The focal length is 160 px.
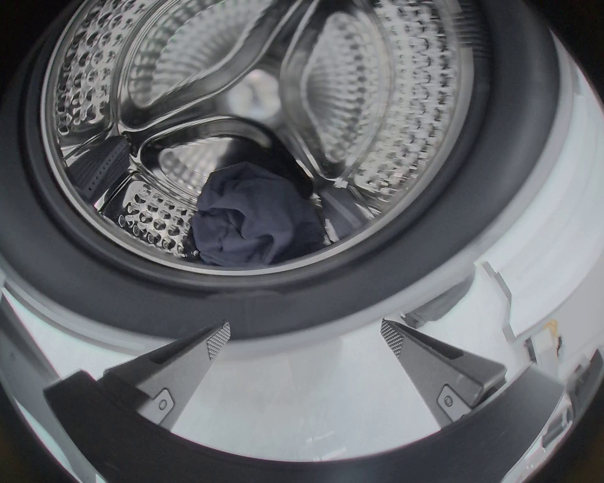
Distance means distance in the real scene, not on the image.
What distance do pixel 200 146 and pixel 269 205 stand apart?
0.627 ft

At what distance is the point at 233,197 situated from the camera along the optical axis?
19.7 centimetres

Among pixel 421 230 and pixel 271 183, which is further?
pixel 271 183

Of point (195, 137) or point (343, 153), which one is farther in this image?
point (343, 153)

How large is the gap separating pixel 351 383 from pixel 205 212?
21.52 inches

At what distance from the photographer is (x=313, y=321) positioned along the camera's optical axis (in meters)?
0.141

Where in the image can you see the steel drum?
[353,95]

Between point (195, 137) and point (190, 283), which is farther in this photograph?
point (195, 137)

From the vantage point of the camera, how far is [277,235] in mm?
192

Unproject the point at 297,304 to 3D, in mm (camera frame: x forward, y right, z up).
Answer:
(155, -5, -62)

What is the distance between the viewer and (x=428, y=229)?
0.117 metres

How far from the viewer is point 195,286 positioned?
137mm

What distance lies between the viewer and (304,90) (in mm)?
202

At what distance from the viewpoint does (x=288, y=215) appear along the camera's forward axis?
0.214 metres

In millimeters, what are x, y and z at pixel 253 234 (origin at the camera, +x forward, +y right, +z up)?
(190, -57, 8)

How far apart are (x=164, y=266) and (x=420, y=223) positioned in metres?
0.237

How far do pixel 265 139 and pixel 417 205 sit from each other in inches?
10.32

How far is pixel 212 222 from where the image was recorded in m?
0.192
